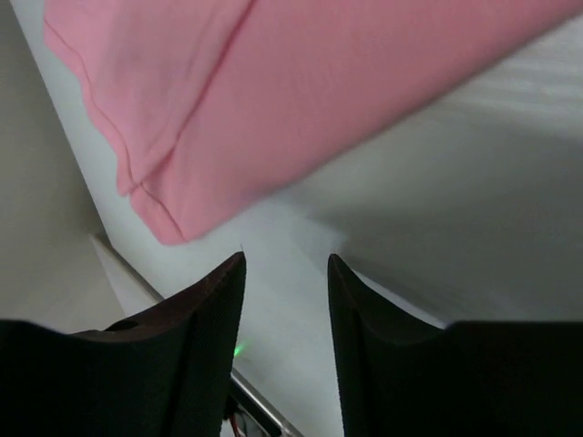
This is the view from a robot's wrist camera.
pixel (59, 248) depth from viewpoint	49.0cm.
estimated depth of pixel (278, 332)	22.5cm.
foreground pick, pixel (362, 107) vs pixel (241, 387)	Pixel (362, 107).
